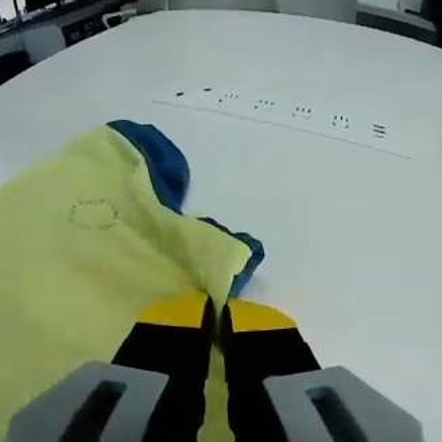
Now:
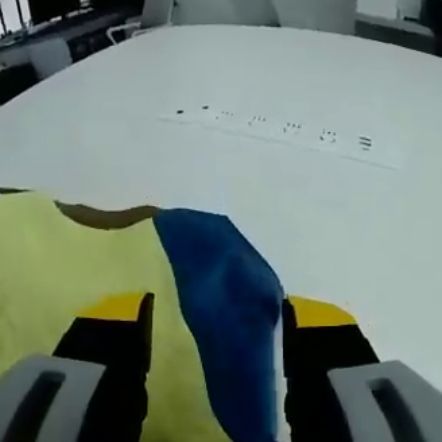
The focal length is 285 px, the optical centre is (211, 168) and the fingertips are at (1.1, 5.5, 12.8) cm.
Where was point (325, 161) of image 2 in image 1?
[334, 146]
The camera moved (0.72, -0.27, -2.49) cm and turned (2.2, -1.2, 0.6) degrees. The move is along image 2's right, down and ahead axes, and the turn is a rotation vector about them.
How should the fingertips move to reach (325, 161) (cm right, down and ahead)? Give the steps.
In image 1: (334, 146)
Lens distortion: too large to triangulate
Depth: about 25.9 cm
Right of the camera: about 10.9 cm
Down from the camera: about -0.7 cm
Offset = (right, down, depth) - fingertips = (10.9, -0.7, 25.9) - (1.1, 5.5, 12.8) = (9.8, -6.2, 13.1) cm
Between the fingers? no
